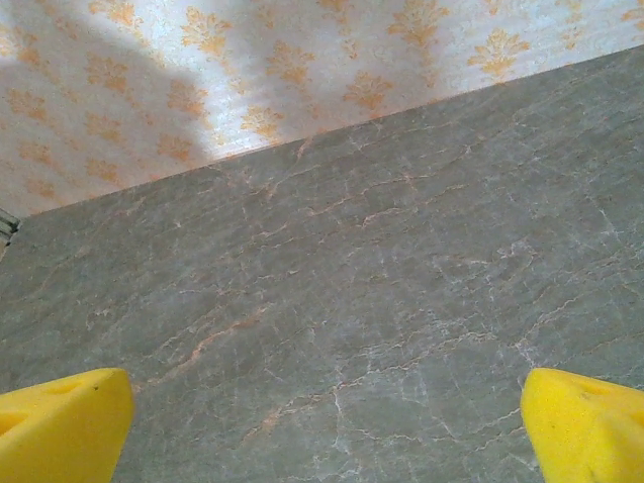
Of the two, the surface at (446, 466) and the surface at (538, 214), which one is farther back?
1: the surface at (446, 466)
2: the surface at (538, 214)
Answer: 2
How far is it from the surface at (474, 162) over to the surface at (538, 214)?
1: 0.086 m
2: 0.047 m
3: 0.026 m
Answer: 1
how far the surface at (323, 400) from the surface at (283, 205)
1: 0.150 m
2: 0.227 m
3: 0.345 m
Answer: 2
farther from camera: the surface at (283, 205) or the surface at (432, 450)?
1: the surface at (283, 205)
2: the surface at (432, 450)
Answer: 1
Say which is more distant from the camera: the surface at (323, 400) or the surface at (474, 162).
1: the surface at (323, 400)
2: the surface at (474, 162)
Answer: 2
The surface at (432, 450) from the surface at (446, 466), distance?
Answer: 0.013 m
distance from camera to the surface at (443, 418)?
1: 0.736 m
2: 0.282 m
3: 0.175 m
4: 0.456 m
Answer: 2
